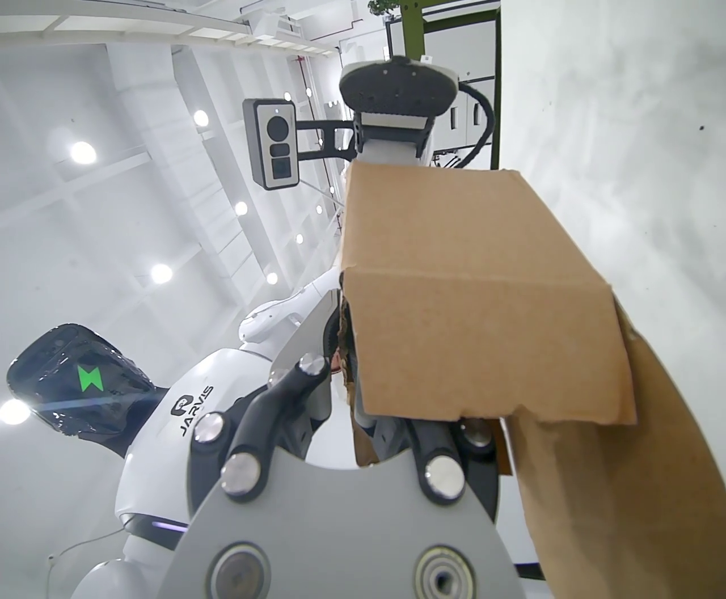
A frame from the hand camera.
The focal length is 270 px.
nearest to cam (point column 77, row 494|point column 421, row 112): point column 421, row 112
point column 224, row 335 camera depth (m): 4.59
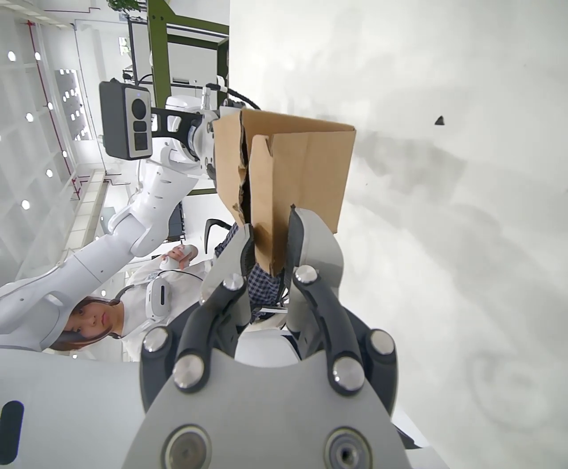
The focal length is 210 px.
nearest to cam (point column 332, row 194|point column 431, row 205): point column 332, row 194
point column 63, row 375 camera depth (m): 0.27
